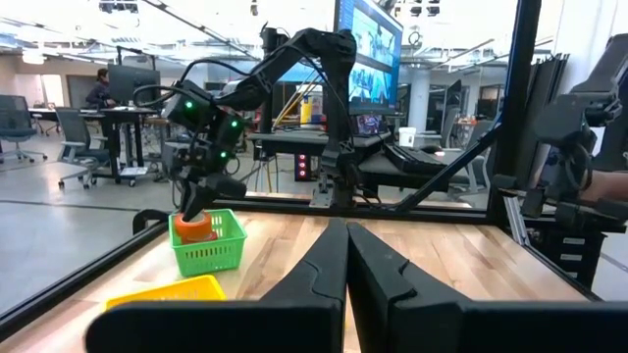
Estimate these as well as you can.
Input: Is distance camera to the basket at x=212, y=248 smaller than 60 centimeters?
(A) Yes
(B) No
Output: (A)
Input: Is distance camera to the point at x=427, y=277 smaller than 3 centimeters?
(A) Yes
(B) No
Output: (B)
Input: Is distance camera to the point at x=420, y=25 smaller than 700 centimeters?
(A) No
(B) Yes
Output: (B)
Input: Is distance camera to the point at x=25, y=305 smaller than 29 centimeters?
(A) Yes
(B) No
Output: (B)
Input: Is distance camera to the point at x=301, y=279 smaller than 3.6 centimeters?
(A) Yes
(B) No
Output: (B)
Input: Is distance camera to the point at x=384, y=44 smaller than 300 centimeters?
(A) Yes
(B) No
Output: (A)
